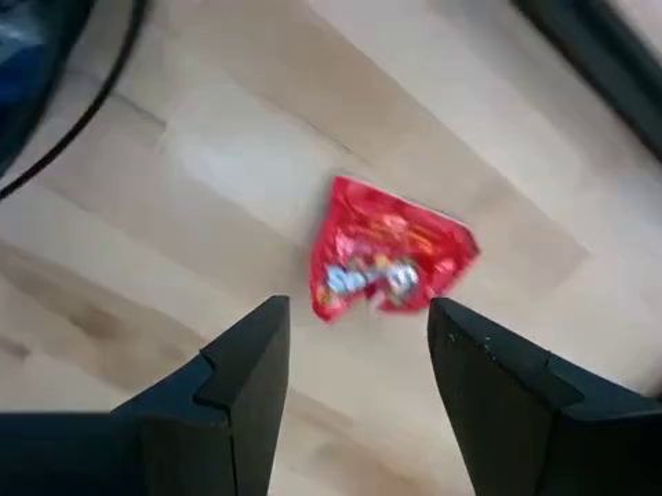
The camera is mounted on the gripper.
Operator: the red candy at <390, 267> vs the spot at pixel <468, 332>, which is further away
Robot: the red candy at <390, 267>
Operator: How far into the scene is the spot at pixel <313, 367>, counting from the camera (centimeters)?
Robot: ~25.6 cm
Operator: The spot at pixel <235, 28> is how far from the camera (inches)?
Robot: ~7.1 in
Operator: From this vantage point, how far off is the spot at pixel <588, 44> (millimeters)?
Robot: ~184 mm
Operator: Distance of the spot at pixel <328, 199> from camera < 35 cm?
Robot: yes
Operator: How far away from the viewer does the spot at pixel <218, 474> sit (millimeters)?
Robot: ~53 mm
